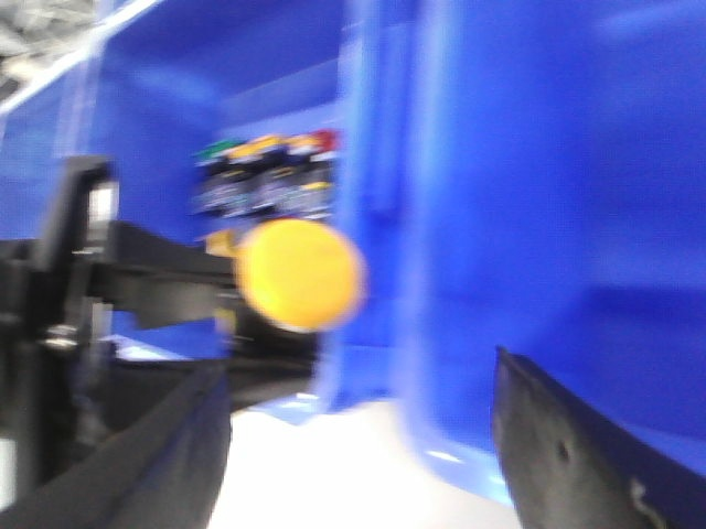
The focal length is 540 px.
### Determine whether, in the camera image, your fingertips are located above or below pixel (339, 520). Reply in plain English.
The fingertips appear above pixel (339, 520) in the camera image.

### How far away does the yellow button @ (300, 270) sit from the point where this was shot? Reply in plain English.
Along the camera's viewing axis, the yellow button @ (300, 270) is 0.16 metres out.

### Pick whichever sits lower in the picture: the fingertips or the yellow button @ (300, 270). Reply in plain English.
The fingertips are lower in the picture.

